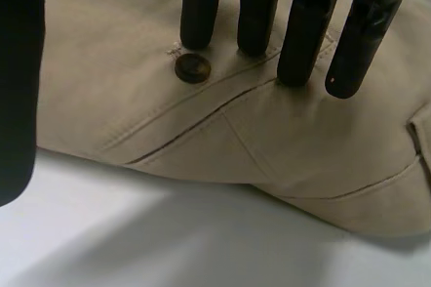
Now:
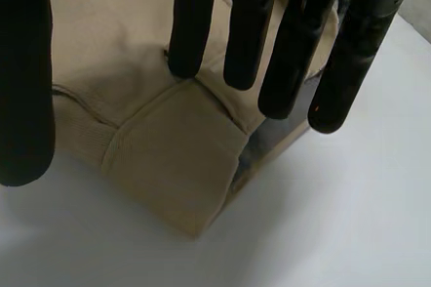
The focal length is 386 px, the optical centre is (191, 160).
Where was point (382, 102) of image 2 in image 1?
out of view
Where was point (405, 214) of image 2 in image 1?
out of view
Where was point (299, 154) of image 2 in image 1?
out of view
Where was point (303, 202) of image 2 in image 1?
out of view
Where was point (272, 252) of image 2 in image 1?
out of view
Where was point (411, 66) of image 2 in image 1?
out of view
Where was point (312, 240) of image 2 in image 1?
out of view
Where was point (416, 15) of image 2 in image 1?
out of view
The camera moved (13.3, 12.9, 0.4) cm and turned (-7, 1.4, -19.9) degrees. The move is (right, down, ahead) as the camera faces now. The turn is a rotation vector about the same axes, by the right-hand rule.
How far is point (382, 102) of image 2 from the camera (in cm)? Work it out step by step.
In image 1: out of view, so can't triangulate
Estimated depth: about 40.7 cm
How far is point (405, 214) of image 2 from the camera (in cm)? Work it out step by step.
In image 1: out of view, so can't triangulate
Estimated depth: about 33.8 cm
